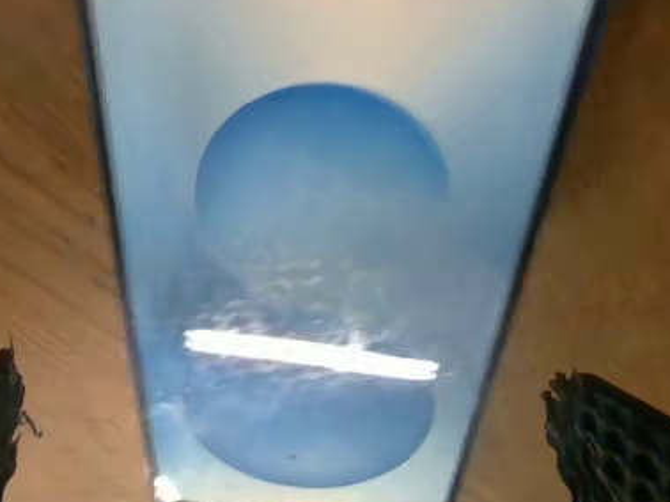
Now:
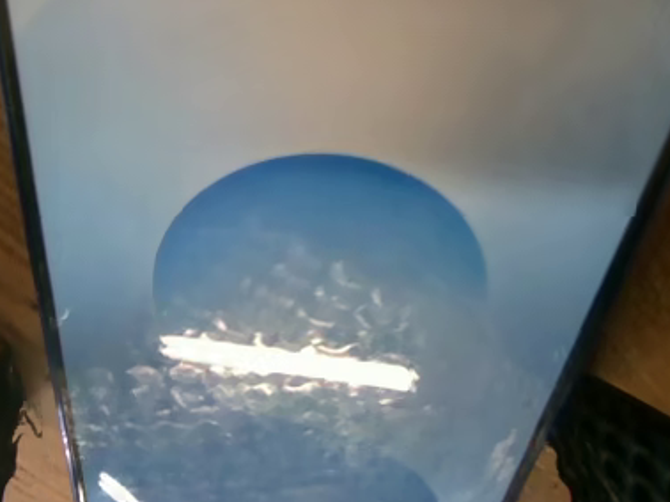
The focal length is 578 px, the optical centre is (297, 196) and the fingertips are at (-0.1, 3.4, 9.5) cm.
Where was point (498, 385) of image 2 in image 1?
[467, 277]
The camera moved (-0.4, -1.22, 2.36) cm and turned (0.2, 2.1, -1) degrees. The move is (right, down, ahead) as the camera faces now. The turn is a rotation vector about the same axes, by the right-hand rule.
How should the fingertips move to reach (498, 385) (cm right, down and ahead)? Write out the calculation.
Same point in image 1: (467, 277)
Lens distortion: small
Corrected for the turn = (467, 277) rotated by (-0.2, -2.1, 1) degrees = (443, 281)
Shift in y = 281 − 385 = -104 px
Pixels from centre = 281 − 196 = 85 px
Depth = (focal length × move down − pixels from centre × move ahead) / shift = (578 × (-1.22) − 85 × 2.36) / (-104) = (-705.16 − 200.6) / (-104) = -905.76 / (-104) = 8.7 cm
Right of the camera = (x − centre x) × depth / focal length = (498 − 297) × 8.7 / 578 = 3.0 cm
Down from the camera = (y − centre y) × depth / focal length = (385 − 196) × 8.7 / 578 = 2.8 cm
From the fingertips = (right, down, depth) − fingertips = (3.0, 2.8, 8.7) − (-0.1, 3.4, 9.5) = (3.1, -0.6, -0.8) cm
Is that point where the fingertips would close? maybe
